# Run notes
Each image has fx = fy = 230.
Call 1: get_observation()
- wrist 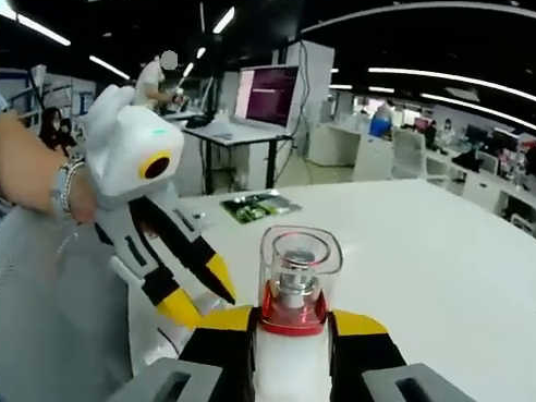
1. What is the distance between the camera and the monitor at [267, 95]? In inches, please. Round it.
31 inches
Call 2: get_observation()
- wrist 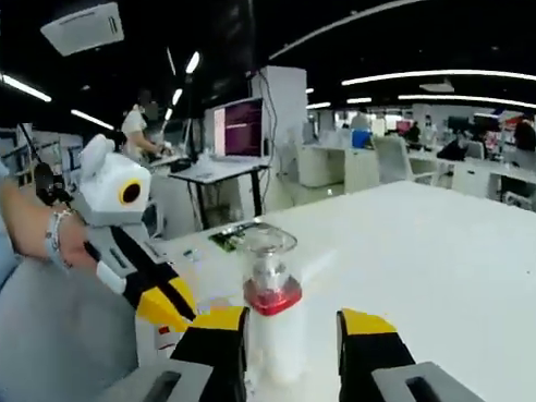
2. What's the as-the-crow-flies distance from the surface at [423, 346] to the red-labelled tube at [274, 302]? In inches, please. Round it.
8 inches
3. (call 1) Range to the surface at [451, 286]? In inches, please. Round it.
11 inches
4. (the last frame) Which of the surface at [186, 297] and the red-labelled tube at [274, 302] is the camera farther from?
the surface at [186, 297]
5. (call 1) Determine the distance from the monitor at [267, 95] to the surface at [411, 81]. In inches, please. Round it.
200 inches
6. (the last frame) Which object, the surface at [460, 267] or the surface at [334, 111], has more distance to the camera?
the surface at [334, 111]
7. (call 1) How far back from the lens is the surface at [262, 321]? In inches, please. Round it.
4 inches
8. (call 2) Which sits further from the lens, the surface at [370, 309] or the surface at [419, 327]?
the surface at [370, 309]
